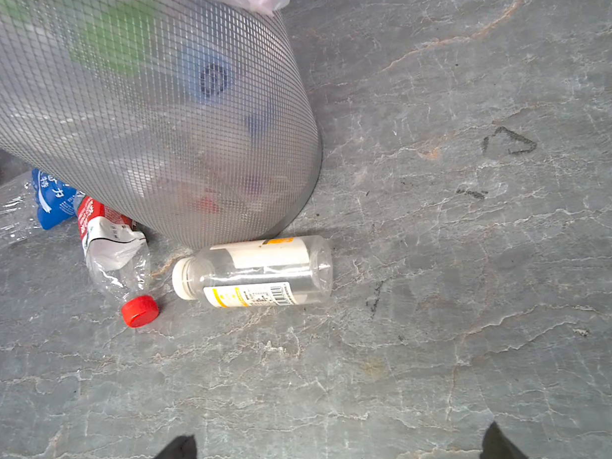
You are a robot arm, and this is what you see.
For the gripper to distance itself from the red cap at [139, 312], does it need to move left or right? Answer: Right
In comparison with the white-capped bottle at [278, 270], is the red cap at [139, 312] positioned left or right in the photo? Answer: Left
If the gripper travels 37 centimetres the way it's pointing, do its fingertips stop short of the point level with the white-capped bottle? True or false? Answer: False
